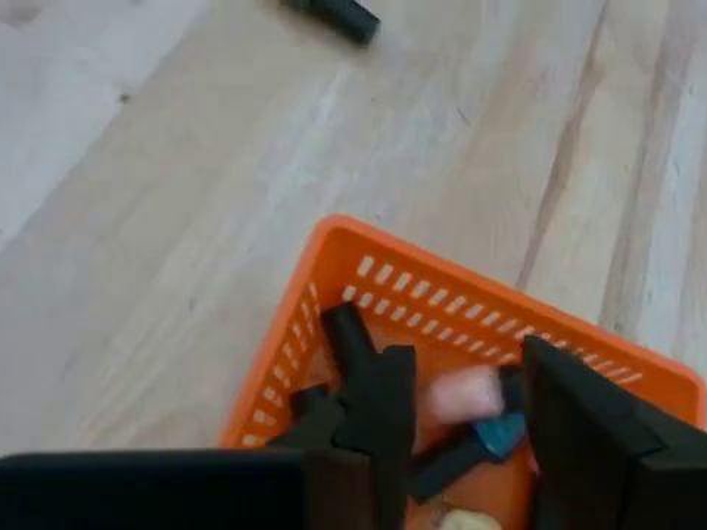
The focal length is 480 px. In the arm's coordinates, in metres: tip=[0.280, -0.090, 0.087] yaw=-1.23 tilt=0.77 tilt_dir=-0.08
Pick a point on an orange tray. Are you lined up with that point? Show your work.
Orange tray: at (433, 306)
Going straight down, the gripper lands at: (364, 389)
Gap right in the picture ≈ 0.016 m
Gap up in the picture ≈ 0.027 m
Picture right, in the arm's axes = (cos(yaw), sin(yaw)) = (cos(-1.23), sin(-1.23)) = (0.334, -0.942)
Picture up, in the arm's axes = (-sin(yaw), cos(yaw)) = (0.942, 0.334)
Move = gap right * picture right + gap up * picture up = 0.016 * (0.334, -0.942) + 0.027 * (0.942, 0.334) = (0.031, -0.006) m
New position = tip + move = (0.280, -0.090) + (0.031, -0.006) = (0.311, -0.096) m
Length of the move = sqrt(0.031^2 + (-0.006)^2) = 0.032 m
Lined up (within 0.02 m)? 0.032 >= 0.02, so no
